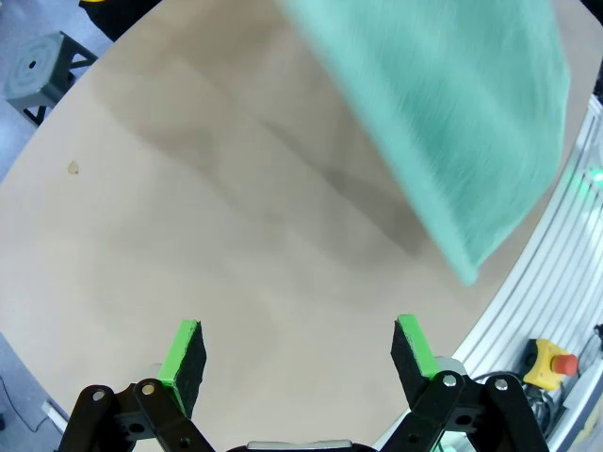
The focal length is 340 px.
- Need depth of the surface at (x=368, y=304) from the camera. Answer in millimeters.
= 360
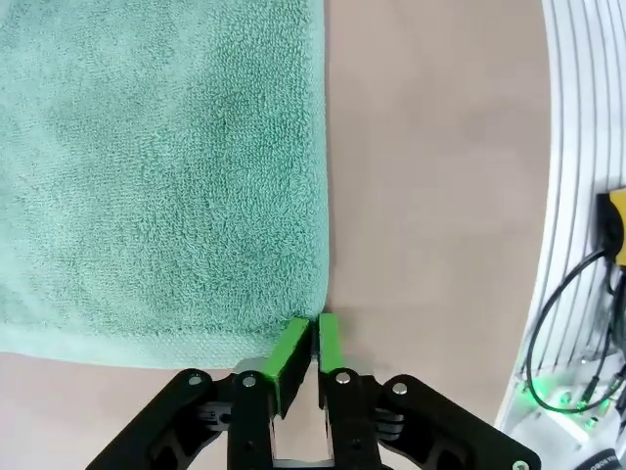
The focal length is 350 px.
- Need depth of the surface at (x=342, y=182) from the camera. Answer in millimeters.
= 142
